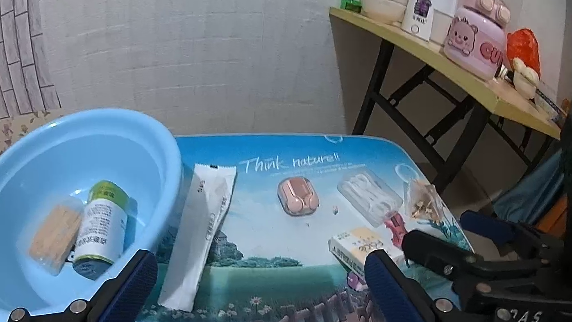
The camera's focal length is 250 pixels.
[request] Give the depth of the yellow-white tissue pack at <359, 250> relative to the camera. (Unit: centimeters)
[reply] The yellow-white tissue pack at <359, 250> sits 21.6 cm from the camera.
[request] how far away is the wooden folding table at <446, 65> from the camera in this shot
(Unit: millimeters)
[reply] Seen from the camera, the wooden folding table at <446, 65> lies at a depth of 291 mm.
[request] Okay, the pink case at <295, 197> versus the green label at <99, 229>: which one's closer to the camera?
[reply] Looking at the pink case at <295, 197> and the green label at <99, 229>, the camera sits closer to the green label.
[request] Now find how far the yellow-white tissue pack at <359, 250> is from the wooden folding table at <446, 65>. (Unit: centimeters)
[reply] The wooden folding table at <446, 65> and the yellow-white tissue pack at <359, 250> are 32.8 cm apart.
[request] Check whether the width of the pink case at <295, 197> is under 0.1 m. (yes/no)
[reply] yes
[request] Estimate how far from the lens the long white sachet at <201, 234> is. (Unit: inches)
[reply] The long white sachet at <201, 234> is at a depth of 9.5 in.
